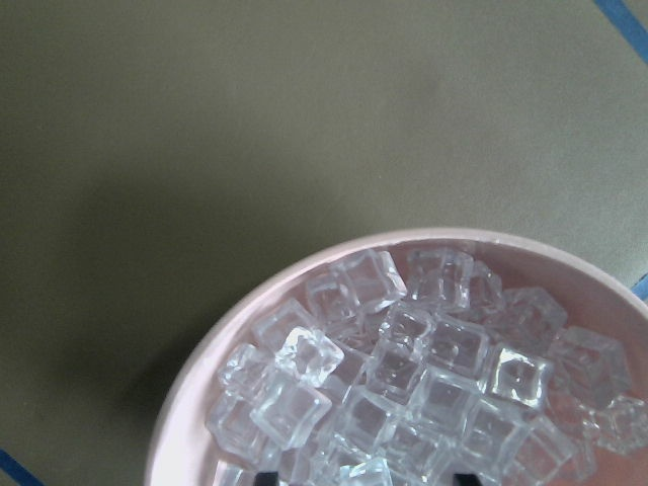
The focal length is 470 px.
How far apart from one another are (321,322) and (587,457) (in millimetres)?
129

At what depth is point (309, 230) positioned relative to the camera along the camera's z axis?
0.249 m

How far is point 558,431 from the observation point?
0.657ft

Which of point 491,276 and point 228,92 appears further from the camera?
point 228,92

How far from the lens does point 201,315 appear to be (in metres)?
0.254

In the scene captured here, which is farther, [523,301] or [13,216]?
[13,216]

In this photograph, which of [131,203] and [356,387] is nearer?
[356,387]

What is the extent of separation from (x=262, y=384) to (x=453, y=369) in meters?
0.080

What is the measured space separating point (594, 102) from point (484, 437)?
0.576 ft

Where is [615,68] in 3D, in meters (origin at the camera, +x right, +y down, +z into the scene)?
(0.148, -0.088, 0.238)

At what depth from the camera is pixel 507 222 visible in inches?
9.80

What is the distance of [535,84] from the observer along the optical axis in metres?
0.239

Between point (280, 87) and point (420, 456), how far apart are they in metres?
0.185

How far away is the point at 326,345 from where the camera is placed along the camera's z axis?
19.4 centimetres

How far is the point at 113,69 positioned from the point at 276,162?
0.094 metres

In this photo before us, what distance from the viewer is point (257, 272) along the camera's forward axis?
0.252m

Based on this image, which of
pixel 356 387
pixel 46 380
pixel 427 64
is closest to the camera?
pixel 356 387

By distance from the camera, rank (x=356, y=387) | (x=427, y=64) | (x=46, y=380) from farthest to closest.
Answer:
(x=46, y=380) → (x=427, y=64) → (x=356, y=387)

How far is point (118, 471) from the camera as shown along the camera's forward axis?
0.874ft

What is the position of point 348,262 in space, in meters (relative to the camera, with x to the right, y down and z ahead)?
(0.010, 0.009, 0.192)

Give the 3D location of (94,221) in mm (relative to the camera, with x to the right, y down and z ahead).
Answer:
(-122, -11, 247)

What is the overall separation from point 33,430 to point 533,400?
0.263m

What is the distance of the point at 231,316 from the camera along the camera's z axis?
15.2 centimetres
